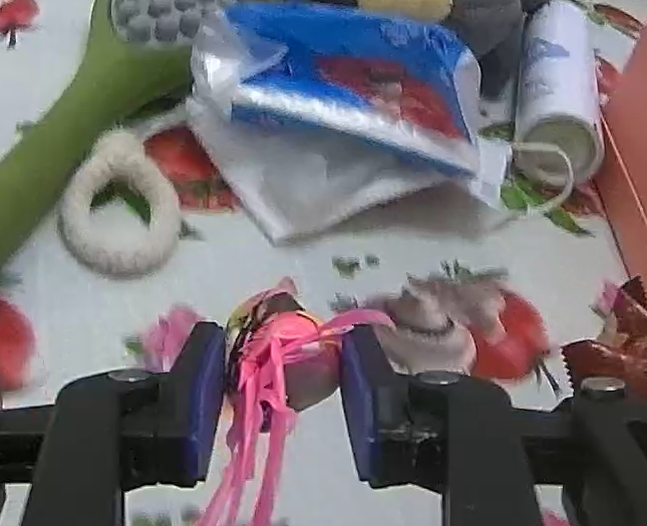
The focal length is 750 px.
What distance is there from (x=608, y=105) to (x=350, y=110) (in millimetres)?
234

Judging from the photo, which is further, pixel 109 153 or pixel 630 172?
pixel 630 172

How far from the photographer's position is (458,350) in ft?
1.174

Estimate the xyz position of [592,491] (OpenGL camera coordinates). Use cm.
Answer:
(3.3, -2.9, -8.5)

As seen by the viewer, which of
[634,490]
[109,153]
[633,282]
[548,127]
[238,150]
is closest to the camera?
[634,490]

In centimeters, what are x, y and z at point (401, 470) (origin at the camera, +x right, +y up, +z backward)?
(1.1, -2.9, -10.3)

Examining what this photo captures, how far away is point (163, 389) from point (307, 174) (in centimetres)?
27.2

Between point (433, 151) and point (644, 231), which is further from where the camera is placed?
point (644, 231)

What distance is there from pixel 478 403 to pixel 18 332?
0.241 m

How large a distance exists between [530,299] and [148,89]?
0.237m

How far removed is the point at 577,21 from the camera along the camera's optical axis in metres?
0.556

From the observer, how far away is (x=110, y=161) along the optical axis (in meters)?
0.348

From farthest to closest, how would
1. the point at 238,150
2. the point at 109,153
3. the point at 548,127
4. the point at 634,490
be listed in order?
the point at 548,127 → the point at 238,150 → the point at 109,153 → the point at 634,490

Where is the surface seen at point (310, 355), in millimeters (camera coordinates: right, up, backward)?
(-2, -17, -137)

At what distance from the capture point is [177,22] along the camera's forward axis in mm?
397

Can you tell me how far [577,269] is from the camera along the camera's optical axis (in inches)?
16.90

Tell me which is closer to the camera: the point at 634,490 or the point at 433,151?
the point at 634,490

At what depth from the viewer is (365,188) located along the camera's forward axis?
15.16 inches

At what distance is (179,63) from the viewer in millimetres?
403

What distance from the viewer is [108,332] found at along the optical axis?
0.308 m

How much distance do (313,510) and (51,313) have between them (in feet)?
0.442

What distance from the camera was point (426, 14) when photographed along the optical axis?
0.403 metres

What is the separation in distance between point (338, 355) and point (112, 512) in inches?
2.79
